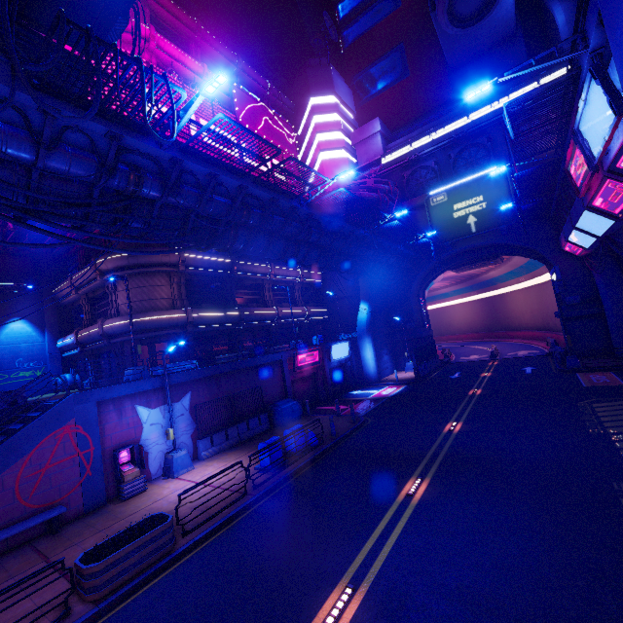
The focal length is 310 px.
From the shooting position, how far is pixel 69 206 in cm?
951

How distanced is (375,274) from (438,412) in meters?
14.7

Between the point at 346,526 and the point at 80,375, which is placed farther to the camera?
the point at 80,375

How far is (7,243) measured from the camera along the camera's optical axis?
8.19m

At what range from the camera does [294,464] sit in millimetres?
13547

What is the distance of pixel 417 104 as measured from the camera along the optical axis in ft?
141

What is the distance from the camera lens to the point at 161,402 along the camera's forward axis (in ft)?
51.0

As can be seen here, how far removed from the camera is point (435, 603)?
607 centimetres

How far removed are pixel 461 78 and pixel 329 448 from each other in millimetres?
48637

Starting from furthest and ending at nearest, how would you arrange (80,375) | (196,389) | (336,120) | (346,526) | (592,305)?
1. (336,120)
2. (80,375)
3. (592,305)
4. (196,389)
5. (346,526)

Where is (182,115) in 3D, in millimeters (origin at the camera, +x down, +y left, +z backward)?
(-5992, 3940, -9516)

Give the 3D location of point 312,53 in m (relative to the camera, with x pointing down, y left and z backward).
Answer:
(-40.55, -0.23, -48.88)

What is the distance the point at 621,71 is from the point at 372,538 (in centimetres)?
1283

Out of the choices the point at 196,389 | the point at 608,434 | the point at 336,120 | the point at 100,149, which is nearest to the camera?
the point at 100,149

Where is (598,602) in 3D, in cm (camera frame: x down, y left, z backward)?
(519, -512, -556)

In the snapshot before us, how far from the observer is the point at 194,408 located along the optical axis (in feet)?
54.1

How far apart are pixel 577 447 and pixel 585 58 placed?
1295 centimetres

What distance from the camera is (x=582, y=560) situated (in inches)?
255

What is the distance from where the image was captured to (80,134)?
9047 millimetres

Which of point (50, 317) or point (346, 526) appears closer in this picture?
point (346, 526)

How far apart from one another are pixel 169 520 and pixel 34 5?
1855 cm

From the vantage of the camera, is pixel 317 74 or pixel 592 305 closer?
pixel 592 305

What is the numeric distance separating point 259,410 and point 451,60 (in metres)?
47.3
